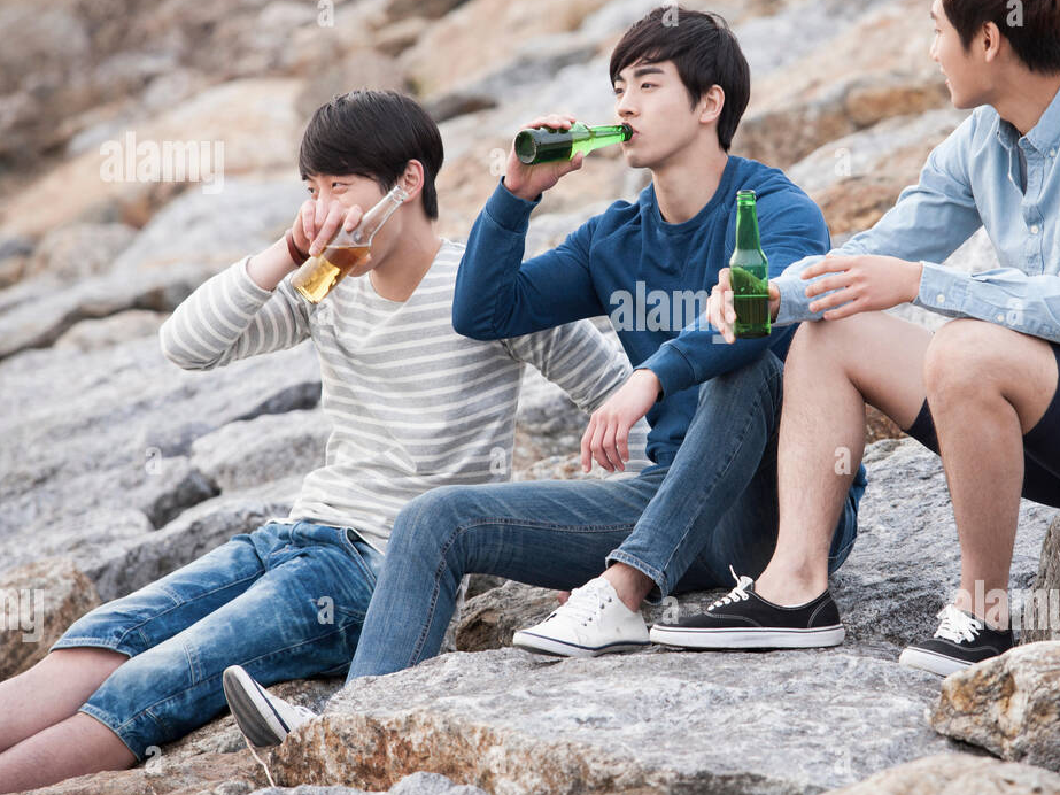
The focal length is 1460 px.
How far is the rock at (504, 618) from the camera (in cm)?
405.1
